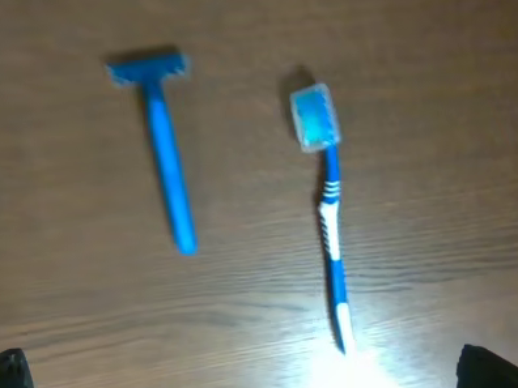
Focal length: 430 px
### To place the blue razor at (160, 148) at the blue-and-white toothbrush at (327, 207), would a person move it down or up in the picture?
down

### relative to the blue-and-white toothbrush at (327, 207), is the blue razor at (160, 148) left or right in the picture?
left

